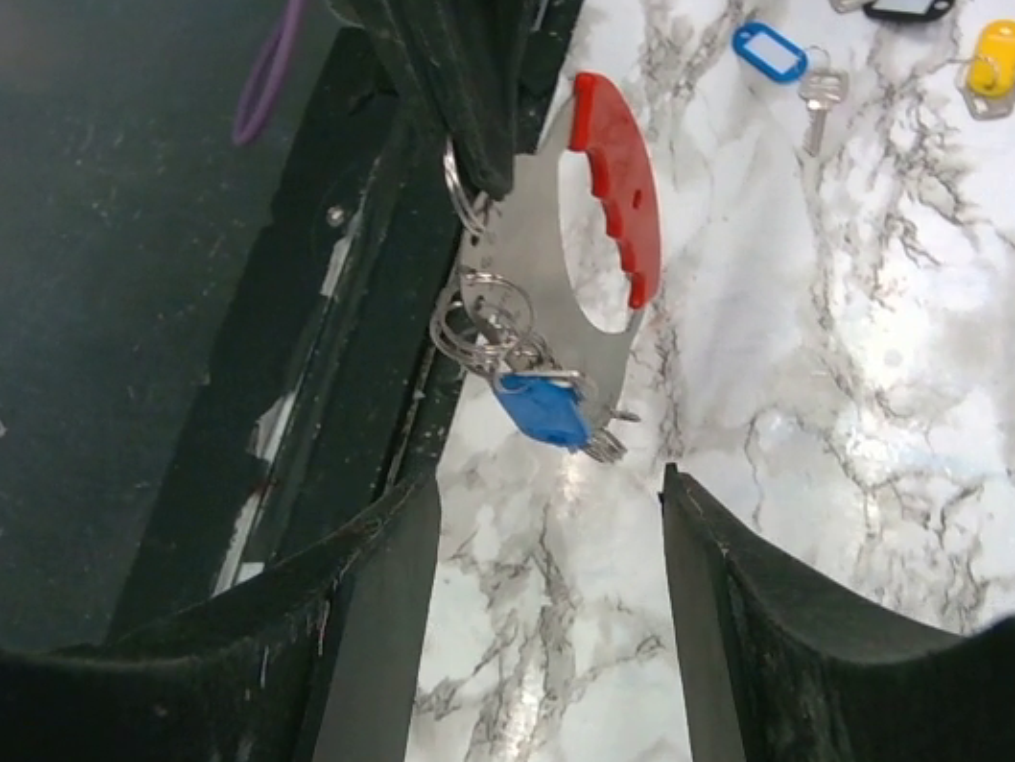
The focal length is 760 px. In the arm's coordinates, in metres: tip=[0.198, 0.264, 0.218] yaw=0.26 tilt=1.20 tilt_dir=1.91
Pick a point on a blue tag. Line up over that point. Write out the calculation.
Blue tag: at (543, 407)
Where the gripper would land: (654, 578)
Gap right in the image ~ -0.015 m
Gap up in the image ~ 0.035 m
Image right, in the arm's axes = (cos(yaw), sin(yaw)) = (cos(0.26), sin(0.26)) = (0.966, 0.257)
Image up, in the arm's axes = (-sin(yaw), cos(yaw)) = (-0.257, 0.966)
Move = gap right * image right + gap up * image up = -0.015 * (0.966, 0.257) + 0.035 * (-0.257, 0.966) = (-0.023, 0.030) m
New position = tip + move = (0.198, 0.264) + (-0.023, 0.030) = (0.175, 0.294) m
Length of the move = sqrt((-0.023)**2 + 0.030**2) = 0.038 m
Lined up already (within 0.02 m)? 0.038 >= 0.02, so no
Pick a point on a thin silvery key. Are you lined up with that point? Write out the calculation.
Thin silvery key: at (826, 85)
Where the gripper would land: (654, 578)
Gap right in the image ~ 0.102 m
Gap up in the image ~ 0.252 m
Image right, in the arm's axes = (cos(yaw), sin(yaw)) = (cos(0.26), sin(0.26)) = (0.966, 0.257)
Image up, in the arm's axes = (-sin(yaw), cos(yaw)) = (-0.257, 0.966)
Move = gap right * image right + gap up * image up = 0.102 * (0.966, 0.257) + 0.252 * (-0.257, 0.966) = (0.034, 0.270) m
New position = tip + move = (0.198, 0.264) + (0.034, 0.270) = (0.232, 0.534) m
Length of the move = sqrt(0.034**2 + 0.270**2) = 0.272 m
Lined up (within 0.02 m)? 0.272 >= 0.02, so no
